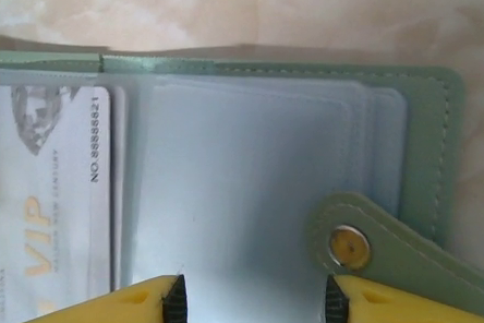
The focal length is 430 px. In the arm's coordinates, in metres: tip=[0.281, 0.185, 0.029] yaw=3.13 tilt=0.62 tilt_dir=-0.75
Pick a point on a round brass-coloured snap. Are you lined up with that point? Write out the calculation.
Round brass-coloured snap: at (349, 247)
Spot straight below the gripper: (289, 270)
Gap right in the image ≈ 0.016 m
Gap up in the image ≈ 0.009 m
Image right, in the arm's axes = (cos(yaw), sin(yaw)) = (cos(3.13), sin(3.13)) = (-1.000, 0.012)
Image up, in the arm's axes = (-sin(yaw), cos(yaw)) = (-0.012, -1.000)
Move = gap right · image right + gap up · image up = 0.016 · (-1.000, 0.012) + 0.009 · (-0.012, -1.000) = (-0.016, -0.009) m
Goal = tip + move = (0.281, 0.185) + (-0.016, -0.009) = (0.265, 0.176) m
Distance to move = √((-0.016)² + (-0.009)²) = 0.018 m
Lined up (within 0.02 m)? 0.018 < 0.02, so yes
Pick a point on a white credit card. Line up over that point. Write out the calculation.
White credit card: at (47, 132)
Spot straight below the gripper: (289, 270)
Gap right in the image ≈ -0.078 m
Gap up in the image ≈ 0.033 m
Image right, in the arm's axes = (cos(yaw), sin(yaw)) = (cos(3.13), sin(3.13)) = (-1.000, 0.012)
Image up, in the arm's axes = (-sin(yaw), cos(yaw)) = (-0.012, -1.000)
Move = gap right · image right + gap up · image up = -0.078 · (-1.000, 0.012) + 0.033 · (-0.012, -1.000) = (0.078, -0.034) m
Goal = tip + move = (0.281, 0.185) + (0.078, -0.034) = (0.359, 0.151) m
Distance to move = √(0.078² + (-0.034)²) = 0.085 m
Lined up before the move (within 0.02 m)? 0.085 ≥ 0.02, so no
